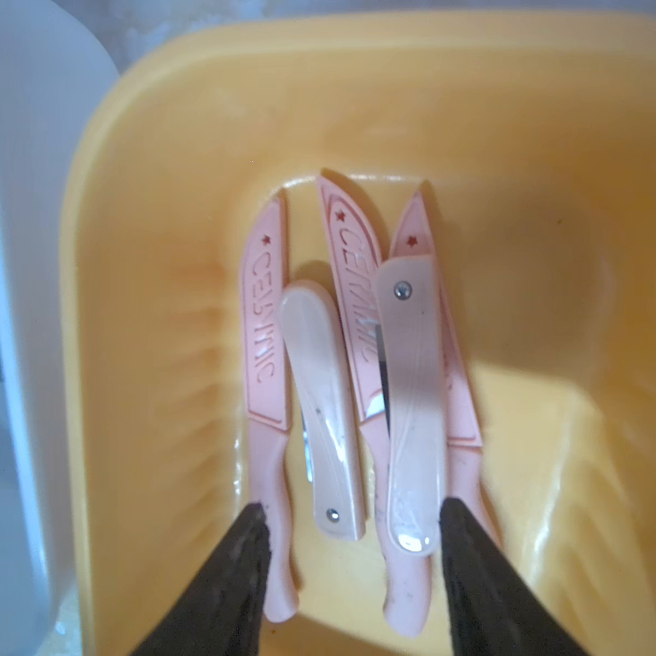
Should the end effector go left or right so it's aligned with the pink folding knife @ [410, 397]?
Right
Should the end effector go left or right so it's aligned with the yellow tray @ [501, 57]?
Right
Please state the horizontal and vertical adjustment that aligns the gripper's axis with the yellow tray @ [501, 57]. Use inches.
1.2in right / 3.9in up
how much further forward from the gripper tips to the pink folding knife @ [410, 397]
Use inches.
2.0in
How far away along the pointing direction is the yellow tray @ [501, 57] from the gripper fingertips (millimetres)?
27mm
